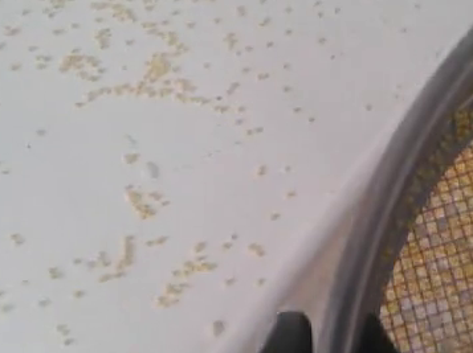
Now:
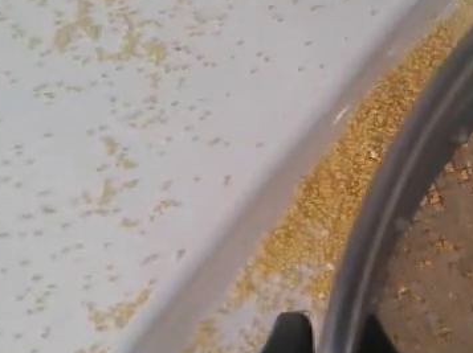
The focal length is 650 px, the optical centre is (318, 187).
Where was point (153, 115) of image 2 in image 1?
[181, 159]
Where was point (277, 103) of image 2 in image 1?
[325, 147]
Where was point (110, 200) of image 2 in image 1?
[132, 263]
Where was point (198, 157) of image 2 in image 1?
[234, 210]
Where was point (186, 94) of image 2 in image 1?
[219, 134]
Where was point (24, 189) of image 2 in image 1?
[27, 249]
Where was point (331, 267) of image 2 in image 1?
hidden
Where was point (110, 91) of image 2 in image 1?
[130, 130]
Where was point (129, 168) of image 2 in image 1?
[154, 223]
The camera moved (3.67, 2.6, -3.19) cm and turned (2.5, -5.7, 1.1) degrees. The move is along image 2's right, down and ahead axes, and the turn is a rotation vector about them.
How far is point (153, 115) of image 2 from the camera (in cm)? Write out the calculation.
In image 1: (181, 159)
Lens distortion: small
With the camera's turn undone = (181, 159) rotated by (-2.5, 5.7, -1.1) degrees = (247, 190)
Shift in x = 247 - 153 = 94 px
Pixels from centre = 247 - 318 = -71 px
Depth = (focal length * move right - pixels from centre * move ahead) / shift = (650 * 3.67 - (-71) * (-3.19)) / 94 = (2385.5 - 226.49) / 94 = 2159.01 / 94 = 23.0 cm
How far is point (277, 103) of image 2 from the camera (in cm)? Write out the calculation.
In image 1: (325, 147)
Lens distortion: small
With the camera's turn undone = (325, 147) rotated by (-2.5, 5.7, -1.1) degrees = (389, 175)
Shift in x = 389 - 277 = 112 px
Pixels from centre = 389 - 318 = 71 px
Depth = (focal length * move right - pixels from centre * move ahead) / shift = (650 * 3.67 - 71 * (-3.19)) / 112 = (2385.5 - (-226.49)) / 112 = 2611.99 / 112 = 23.3 cm
